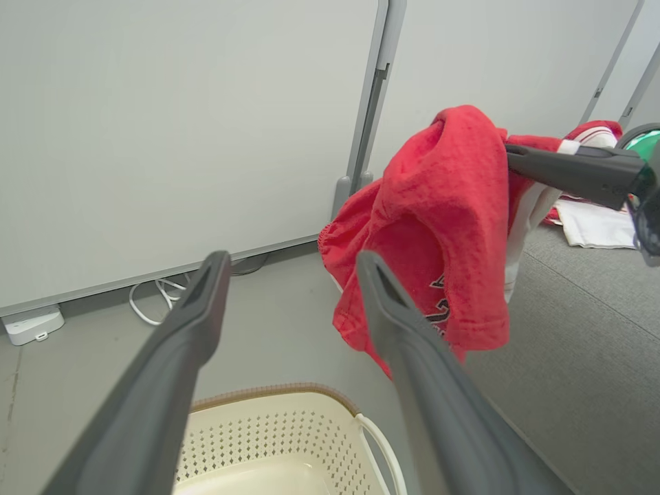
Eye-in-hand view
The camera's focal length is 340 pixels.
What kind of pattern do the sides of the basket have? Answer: The sides are covered with rows of small holes.
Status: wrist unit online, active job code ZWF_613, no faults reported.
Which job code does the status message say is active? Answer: ZWF_613
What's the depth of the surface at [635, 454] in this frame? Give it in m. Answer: ~0.36 m.
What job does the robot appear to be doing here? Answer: It seems to be handling laundry, probably moving clothes to or from a container.
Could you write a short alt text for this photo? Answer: A gripper holds up a red garment near a cream plastic basket, with pale panels behind.
